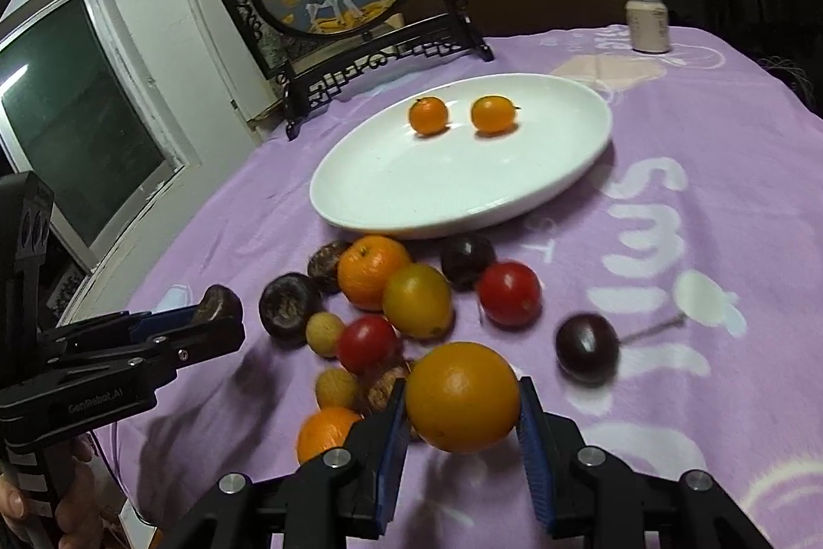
Suppose the picture is mirrored left-to-right. Is the orange fruit at 461,396 then to the left or right of the can at 647,24?
Options: left | right
=> right
Viewing this image upside down (turned, not mirrored), which side of the can at 647,24 is the orange fruit at 461,396 on, left or right?
Options: right | left
=> right
Compared with the dark cherry at 586,347, does the can at 647,24 need the focus ring turned more toward infinity?
Options: yes | no
=> yes
If this image were displayed normally, would the dark cherry at 586,347 show up on the right or left half?
Options: right | left
=> right
